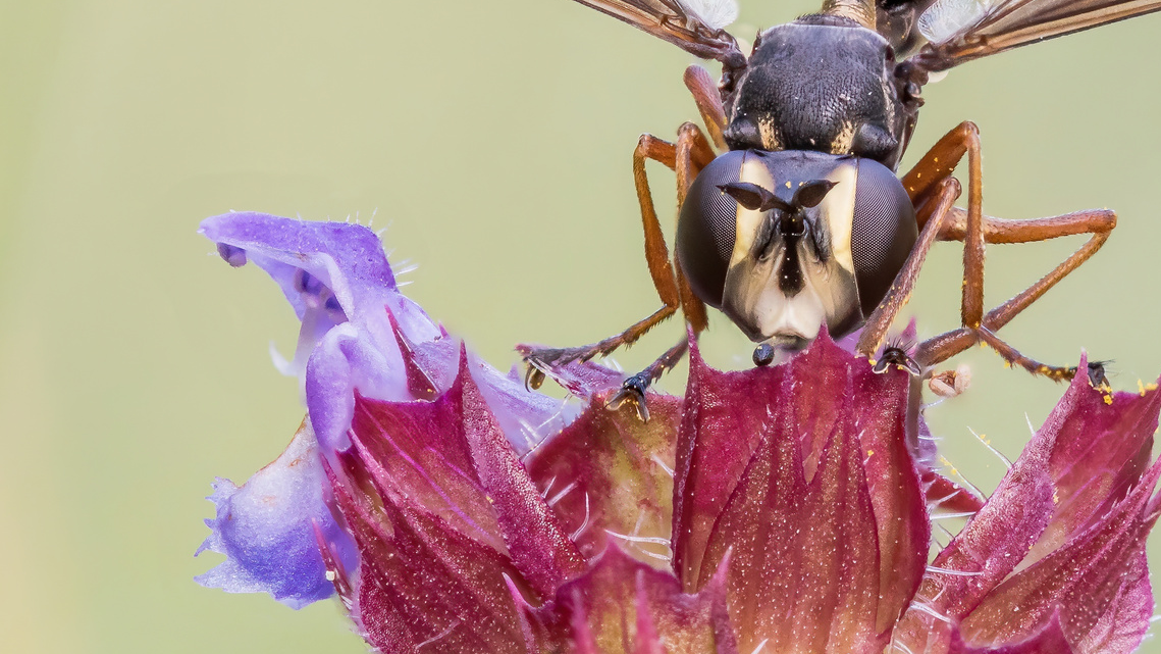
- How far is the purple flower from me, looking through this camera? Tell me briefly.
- Roughly 3 centimetres.
